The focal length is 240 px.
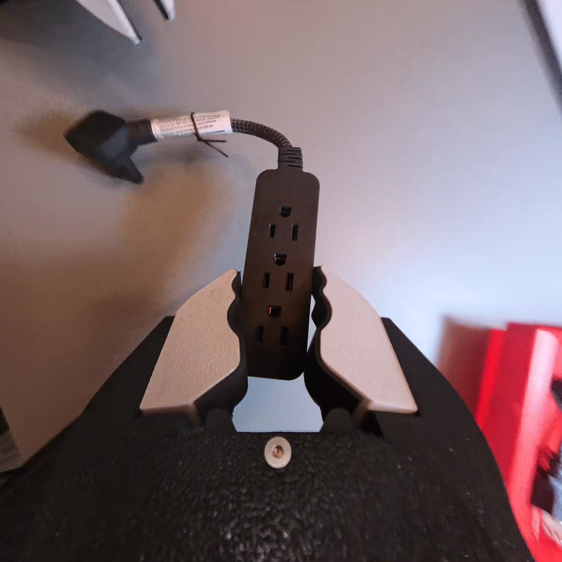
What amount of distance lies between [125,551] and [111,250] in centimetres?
20.9

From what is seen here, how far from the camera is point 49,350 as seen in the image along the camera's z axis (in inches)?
7.54

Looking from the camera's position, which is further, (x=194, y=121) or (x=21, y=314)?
(x=21, y=314)

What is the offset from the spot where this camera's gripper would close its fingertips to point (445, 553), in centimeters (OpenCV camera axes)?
(2.6, 5.1, -10.7)

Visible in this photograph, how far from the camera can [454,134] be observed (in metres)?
0.22

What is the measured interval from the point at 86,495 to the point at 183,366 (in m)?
0.03

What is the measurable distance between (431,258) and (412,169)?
85 millimetres

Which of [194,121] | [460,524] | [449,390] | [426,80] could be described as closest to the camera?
[460,524]

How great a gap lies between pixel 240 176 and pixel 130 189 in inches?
3.65

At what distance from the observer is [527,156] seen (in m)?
0.23

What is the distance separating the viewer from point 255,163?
207 millimetres

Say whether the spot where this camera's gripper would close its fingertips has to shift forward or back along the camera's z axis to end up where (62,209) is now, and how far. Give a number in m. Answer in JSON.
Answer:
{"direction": "forward", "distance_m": 0.049}

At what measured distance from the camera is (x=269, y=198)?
0.14 meters

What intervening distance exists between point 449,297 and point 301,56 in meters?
0.26

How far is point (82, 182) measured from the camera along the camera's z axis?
0.20m

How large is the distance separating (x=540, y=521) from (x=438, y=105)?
39.2 cm

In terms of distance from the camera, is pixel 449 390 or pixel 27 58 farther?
pixel 27 58

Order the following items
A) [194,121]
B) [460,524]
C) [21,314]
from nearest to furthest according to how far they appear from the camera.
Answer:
[460,524] → [194,121] → [21,314]

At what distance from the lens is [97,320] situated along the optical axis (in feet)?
0.64

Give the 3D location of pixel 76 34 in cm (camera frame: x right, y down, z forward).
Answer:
(-16.9, -20.3, 19.5)

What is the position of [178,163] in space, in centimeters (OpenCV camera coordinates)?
(-8.7, -10.0, 20.1)

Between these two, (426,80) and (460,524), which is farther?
(426,80)

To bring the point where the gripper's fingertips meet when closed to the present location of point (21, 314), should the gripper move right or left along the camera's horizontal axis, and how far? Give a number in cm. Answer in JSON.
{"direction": "left", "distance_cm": 20.8}

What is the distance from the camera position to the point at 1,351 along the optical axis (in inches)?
7.41

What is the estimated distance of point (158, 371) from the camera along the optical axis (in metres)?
0.07

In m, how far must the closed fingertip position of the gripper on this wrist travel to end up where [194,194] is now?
0.12

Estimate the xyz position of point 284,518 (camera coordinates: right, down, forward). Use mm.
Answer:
(1, 41, 40)
